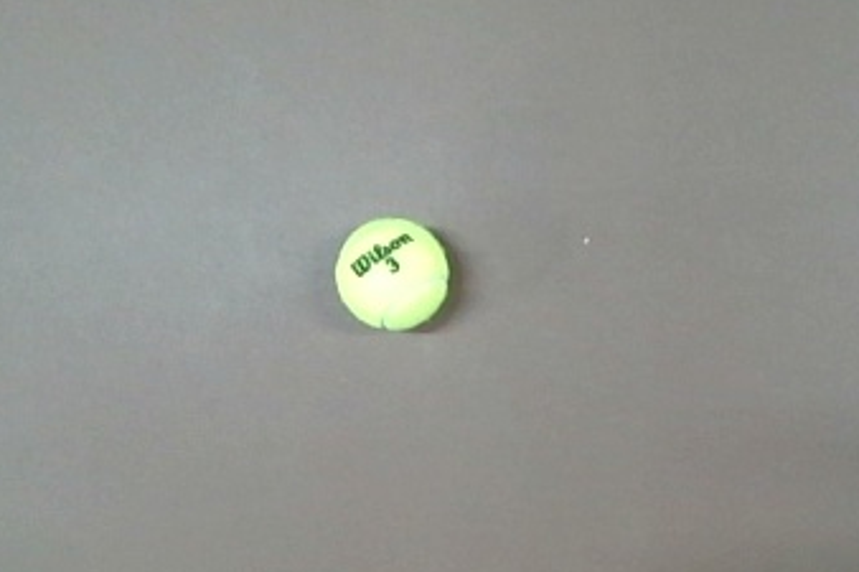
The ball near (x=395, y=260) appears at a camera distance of 58.5 centimeters.
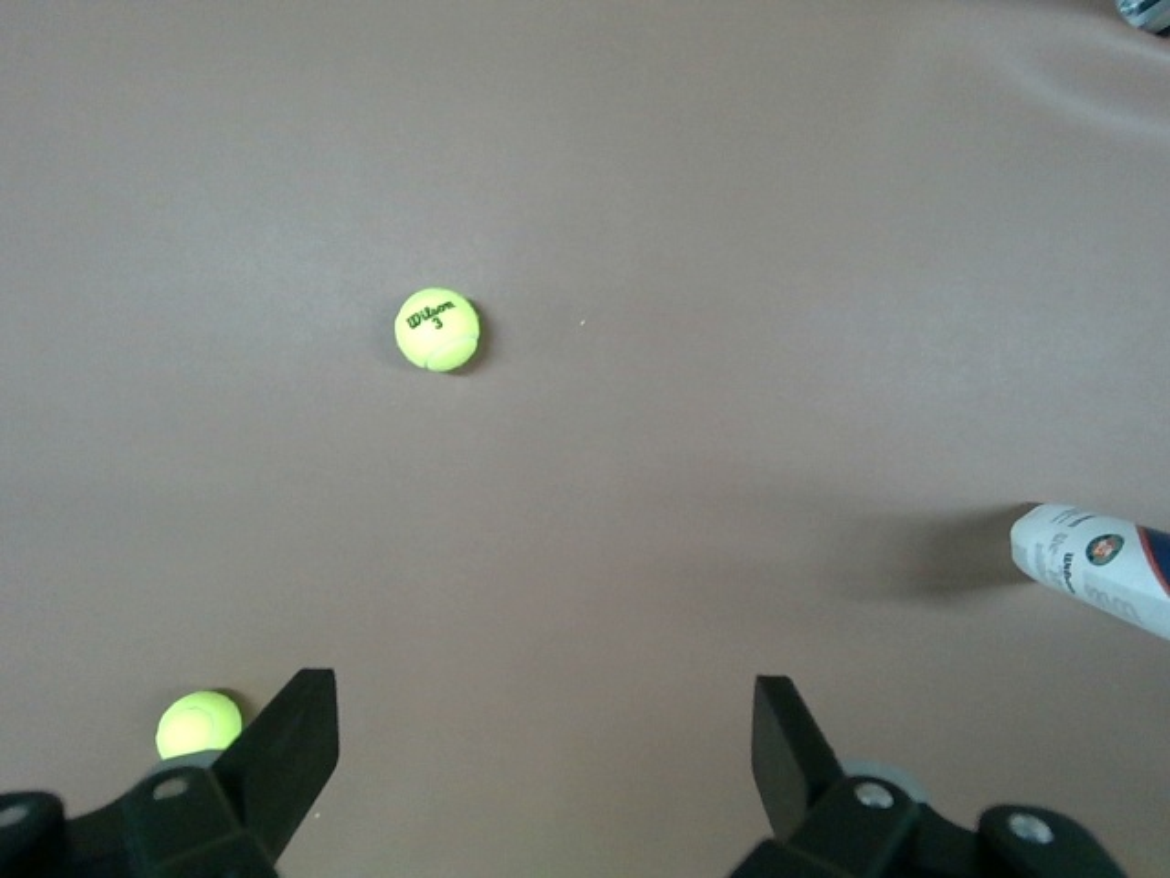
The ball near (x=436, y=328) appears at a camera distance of 56.9 centimeters.
